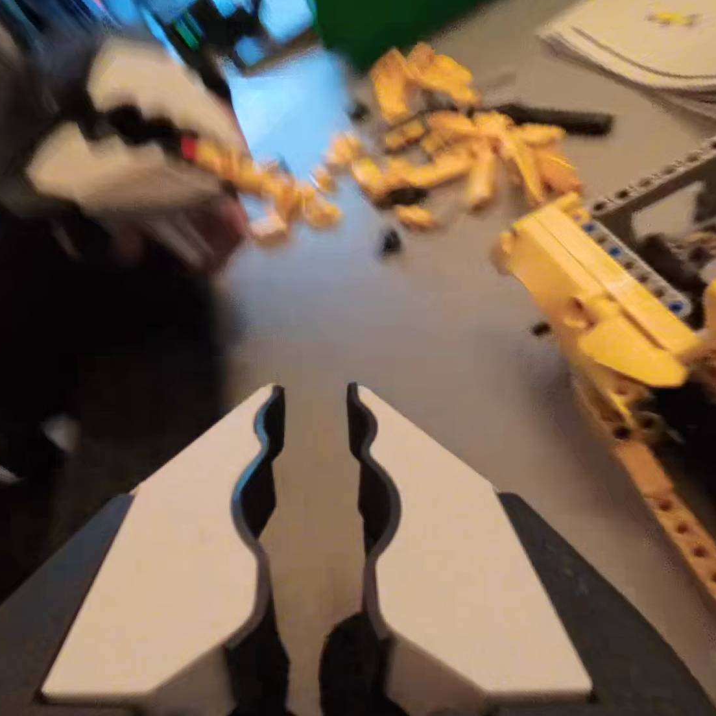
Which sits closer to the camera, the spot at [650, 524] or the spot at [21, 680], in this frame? spot at [21, 680]
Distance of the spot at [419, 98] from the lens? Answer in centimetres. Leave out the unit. 42.3
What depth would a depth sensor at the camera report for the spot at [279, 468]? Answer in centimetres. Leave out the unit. 23.8
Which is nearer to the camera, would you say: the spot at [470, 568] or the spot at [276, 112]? spot at [470, 568]
